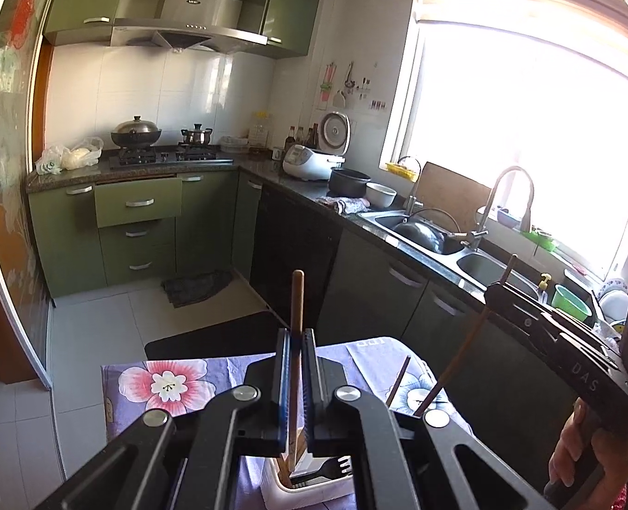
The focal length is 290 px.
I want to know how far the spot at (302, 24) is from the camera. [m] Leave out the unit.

1.529

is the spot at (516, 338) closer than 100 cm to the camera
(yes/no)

Yes.

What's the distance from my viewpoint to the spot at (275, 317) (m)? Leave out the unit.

1.654

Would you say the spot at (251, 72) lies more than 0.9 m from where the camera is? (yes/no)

Yes.

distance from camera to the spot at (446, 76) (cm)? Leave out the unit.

125.1

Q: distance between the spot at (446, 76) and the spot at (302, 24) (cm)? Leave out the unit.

105.7

